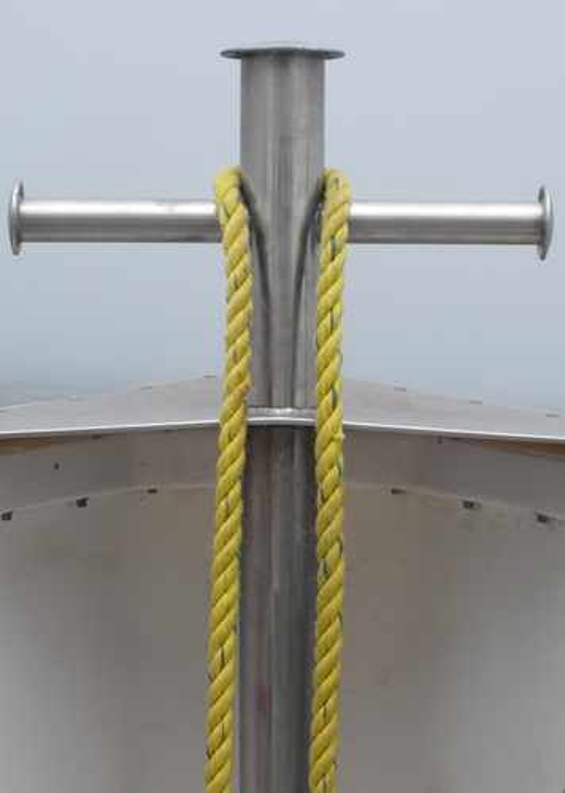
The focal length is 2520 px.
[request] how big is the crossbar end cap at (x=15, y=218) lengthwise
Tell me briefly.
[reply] Around 0.06 m long.
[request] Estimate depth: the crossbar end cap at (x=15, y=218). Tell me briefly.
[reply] Looks like 1.93 m.
